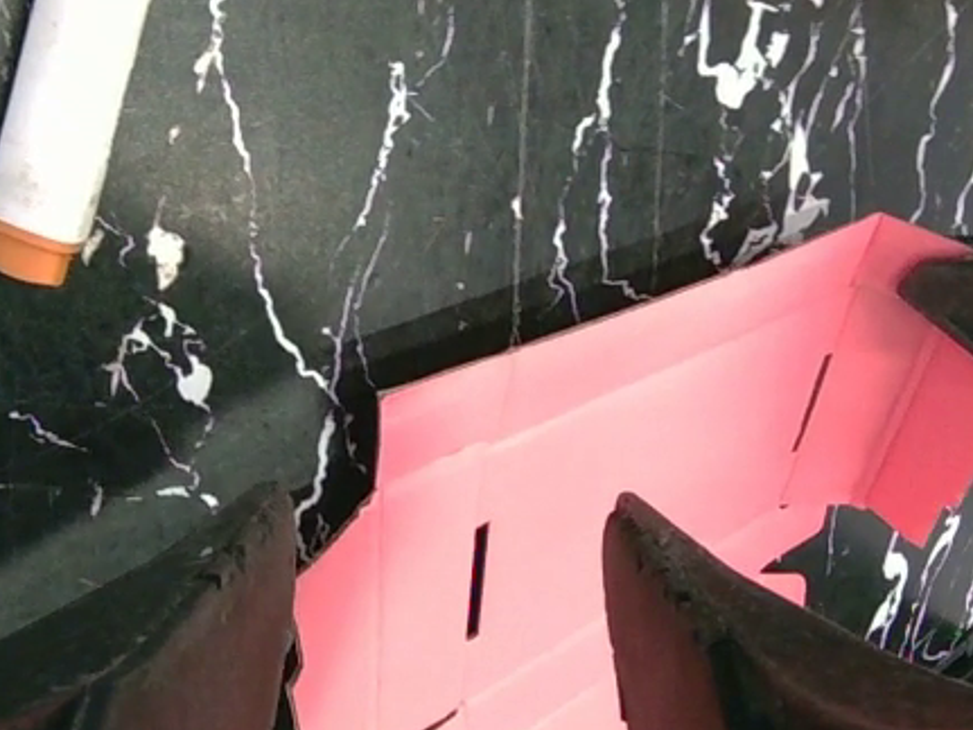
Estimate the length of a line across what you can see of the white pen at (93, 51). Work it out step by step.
Actual size: about 1.3 cm
Endpoints: (25, 34), (134, 62)
Size in pixels = sqrt((134 - 25)^2 + (62 - 34)^2) = 113 px
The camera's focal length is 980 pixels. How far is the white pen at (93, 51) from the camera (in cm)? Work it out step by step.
Depth = focal length * actual size / size in pixels = 980 * 1.3 / 113 = 11.3 cm
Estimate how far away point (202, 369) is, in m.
0.155
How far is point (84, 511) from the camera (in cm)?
15.1
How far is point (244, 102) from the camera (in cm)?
14.2
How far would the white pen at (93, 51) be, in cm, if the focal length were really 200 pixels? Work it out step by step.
Depth = focal length * actual size / size in pixels = 200 * 1.3 / 113 = 2.3 cm
